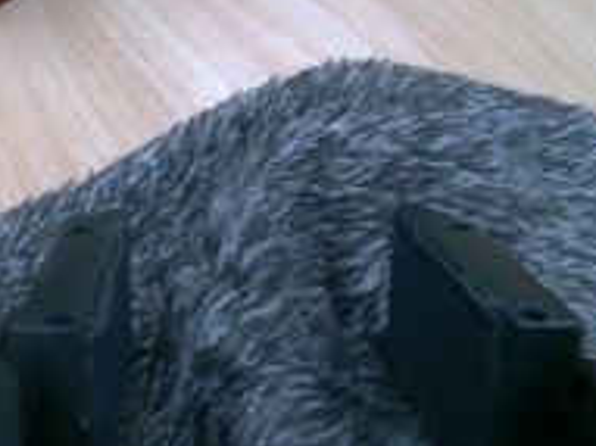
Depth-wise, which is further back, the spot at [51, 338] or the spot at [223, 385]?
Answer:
the spot at [223, 385]
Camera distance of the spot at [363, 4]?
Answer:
195 mm
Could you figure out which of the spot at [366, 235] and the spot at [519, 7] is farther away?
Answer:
the spot at [519, 7]
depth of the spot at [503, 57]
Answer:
193 mm
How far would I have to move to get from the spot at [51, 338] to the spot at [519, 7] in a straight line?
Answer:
179 mm
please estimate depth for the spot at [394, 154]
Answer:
126 mm
